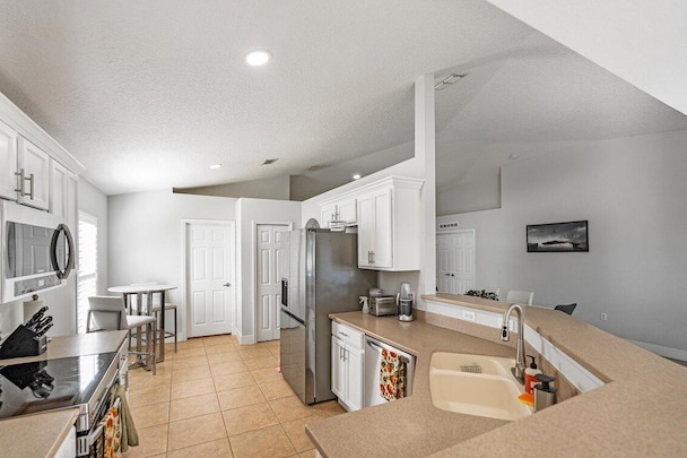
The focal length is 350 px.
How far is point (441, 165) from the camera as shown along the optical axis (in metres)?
7.07

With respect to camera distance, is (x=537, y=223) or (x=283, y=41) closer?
(x=283, y=41)

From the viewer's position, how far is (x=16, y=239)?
5.20ft

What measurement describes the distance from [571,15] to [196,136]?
301 centimetres

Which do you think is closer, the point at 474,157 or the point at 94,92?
the point at 94,92

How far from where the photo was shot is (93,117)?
2451 mm

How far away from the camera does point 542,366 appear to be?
1808 mm

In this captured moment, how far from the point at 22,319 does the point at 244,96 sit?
2284 millimetres

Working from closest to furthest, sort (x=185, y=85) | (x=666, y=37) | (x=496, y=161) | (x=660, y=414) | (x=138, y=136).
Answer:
(x=660, y=414) < (x=666, y=37) < (x=185, y=85) < (x=138, y=136) < (x=496, y=161)

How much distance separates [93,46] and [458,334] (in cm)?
295

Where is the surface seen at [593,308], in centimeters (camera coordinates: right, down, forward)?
(404, 128, 573)

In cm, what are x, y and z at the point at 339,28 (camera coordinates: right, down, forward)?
(-2, -118, 206)

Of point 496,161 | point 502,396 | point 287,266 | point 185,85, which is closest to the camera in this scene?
point 502,396

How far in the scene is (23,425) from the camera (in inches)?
52.7

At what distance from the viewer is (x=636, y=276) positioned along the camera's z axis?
5285 millimetres

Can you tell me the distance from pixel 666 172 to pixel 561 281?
2.19 meters

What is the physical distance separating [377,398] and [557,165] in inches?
215

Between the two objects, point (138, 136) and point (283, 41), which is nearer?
point (283, 41)

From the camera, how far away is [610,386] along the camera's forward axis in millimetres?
1065

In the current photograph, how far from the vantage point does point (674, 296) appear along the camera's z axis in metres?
4.97

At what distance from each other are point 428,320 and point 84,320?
403 cm

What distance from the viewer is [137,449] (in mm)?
2692

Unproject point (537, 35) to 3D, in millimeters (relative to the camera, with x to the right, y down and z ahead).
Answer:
(1441, -1437, 2617)
